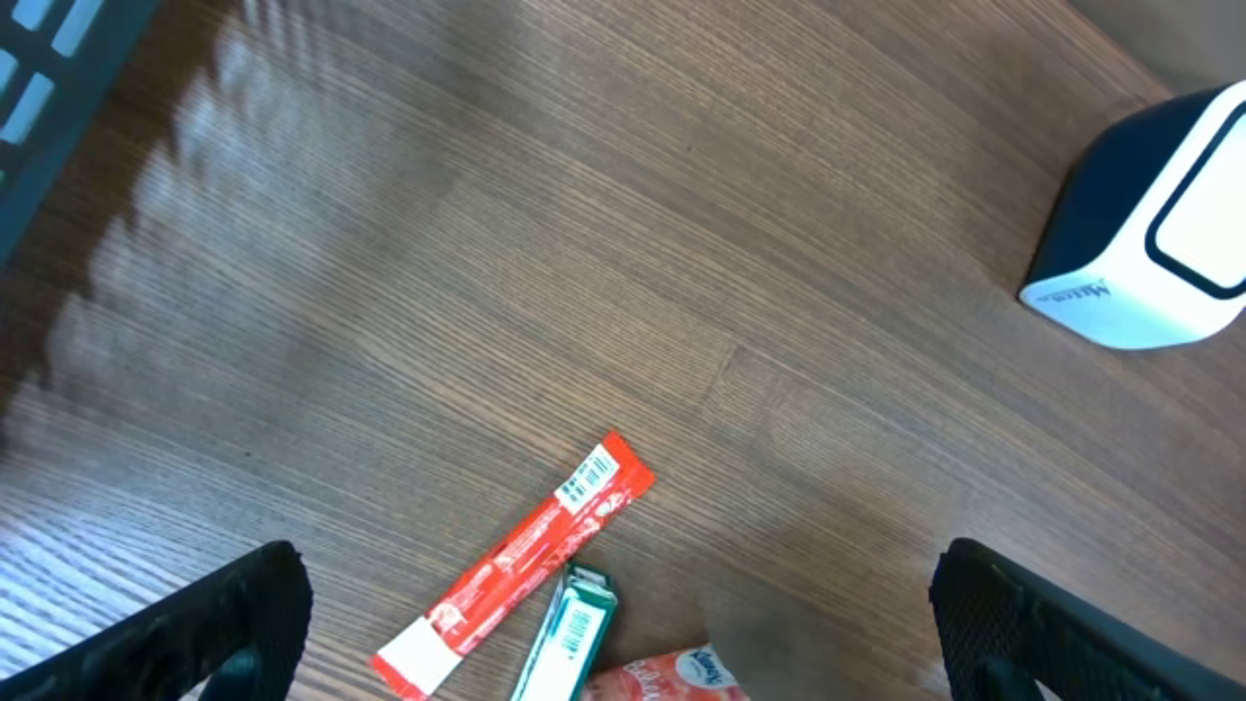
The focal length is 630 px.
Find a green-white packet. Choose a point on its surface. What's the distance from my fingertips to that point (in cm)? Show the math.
Where the fingertips would meet: at (617, 575), depth ≈ 9.5 cm
Green-white packet: at (571, 641), depth ≈ 28.0 cm
Forward = object depth - fingertip depth = 28.0 - 9.5 = 18.5 cm
Right of the fingertips ≈ -2.3 cm
Down from the fingertips ≈ 9.5 cm
Straight-line distance = √(forward² + right² + down²) = √(18.5² + (-2.3)² + 9.5²) = 20.9 cm
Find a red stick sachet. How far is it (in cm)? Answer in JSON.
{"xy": [520, 563], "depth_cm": 30.3}
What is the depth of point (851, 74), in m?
0.346
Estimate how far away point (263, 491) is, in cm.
28.5
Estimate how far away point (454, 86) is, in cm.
30.1
